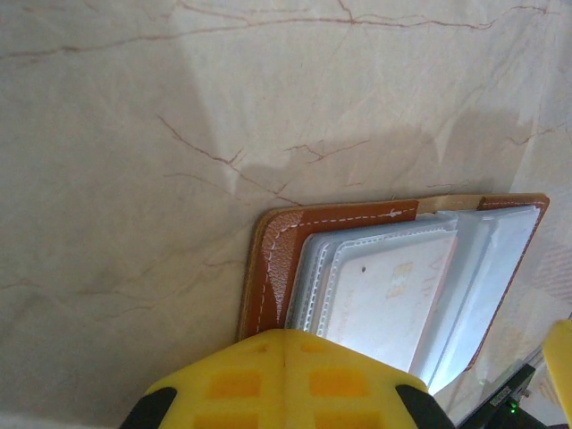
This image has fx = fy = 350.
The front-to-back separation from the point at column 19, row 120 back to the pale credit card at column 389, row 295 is 6 centimeters.
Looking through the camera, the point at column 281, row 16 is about 6 centimeters away.
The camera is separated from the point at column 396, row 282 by 11 centimeters.
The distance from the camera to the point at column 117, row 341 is 7 centimeters.
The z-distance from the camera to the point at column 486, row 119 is 13 centimeters.
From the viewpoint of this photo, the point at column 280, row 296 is 9 centimeters away.
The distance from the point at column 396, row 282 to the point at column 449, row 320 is 5 centimeters.
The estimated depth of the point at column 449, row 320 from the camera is 14 centimeters.
